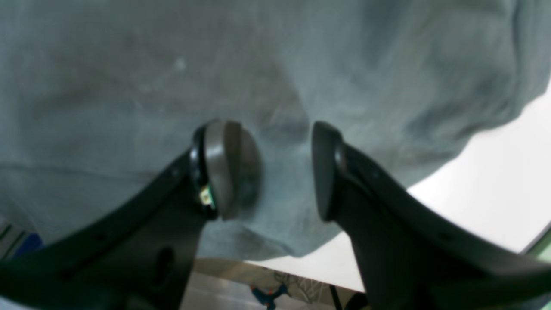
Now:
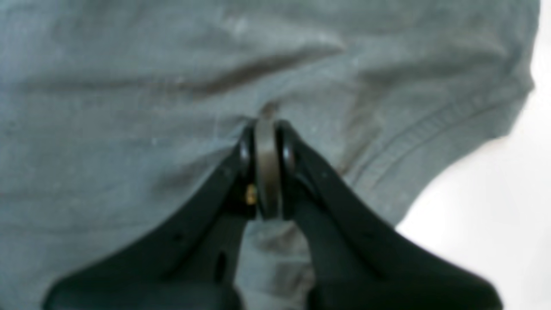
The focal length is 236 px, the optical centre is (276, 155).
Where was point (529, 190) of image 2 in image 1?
out of view
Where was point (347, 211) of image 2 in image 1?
on the gripper
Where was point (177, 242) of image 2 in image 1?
on the gripper
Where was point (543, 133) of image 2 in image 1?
out of view
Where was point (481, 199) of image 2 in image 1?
out of view
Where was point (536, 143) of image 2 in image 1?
out of view
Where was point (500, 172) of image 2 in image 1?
out of view
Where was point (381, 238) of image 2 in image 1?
on the gripper
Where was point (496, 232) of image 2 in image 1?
out of view
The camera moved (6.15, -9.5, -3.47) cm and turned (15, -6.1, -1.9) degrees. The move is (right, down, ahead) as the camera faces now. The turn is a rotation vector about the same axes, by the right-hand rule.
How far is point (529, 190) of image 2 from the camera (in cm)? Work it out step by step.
In image 1: out of view, so can't triangulate
Depth ~ 12.3 cm
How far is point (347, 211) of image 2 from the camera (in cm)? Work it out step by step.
In image 1: it moves with the camera, so can't triangulate
Depth ~ 6.5 cm
